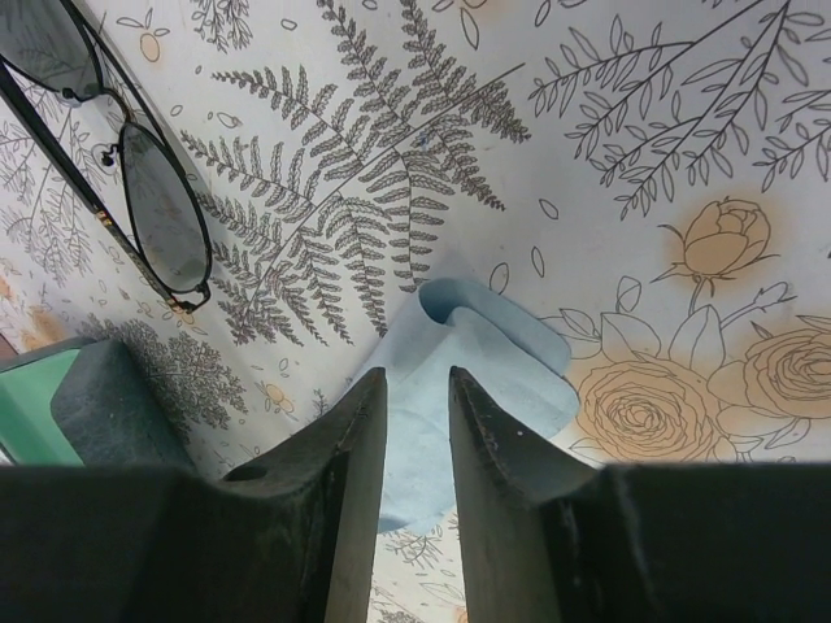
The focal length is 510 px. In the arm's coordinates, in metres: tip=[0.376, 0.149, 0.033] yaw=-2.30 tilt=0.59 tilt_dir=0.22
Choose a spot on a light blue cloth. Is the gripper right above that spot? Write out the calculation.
Light blue cloth: at (457, 323)
Going straight down, the gripper lands at: (445, 347)
Offset right in the image ≈ 0.004 m
Offset up in the image ≈ 0.009 m
Image right, in the arm's axes = (cos(yaw), sin(yaw)) = (cos(-2.30), sin(-2.30)) = (-0.666, -0.746)
Image up, in the arm's axes = (-sin(yaw), cos(yaw)) = (0.746, -0.666)
Move = offset right × image right + offset up × image up = 0.004 × (-0.666, -0.746) + 0.009 × (0.746, -0.666) = (0.004, -0.009) m
Target = tip + move = (0.376, 0.149) + (0.004, -0.009) = (0.380, 0.140) m
Length of the move = √(0.004² + (-0.009)²) = 0.010 m
Lined up (within 0.02 m)? 0.010 < 0.02, so yes
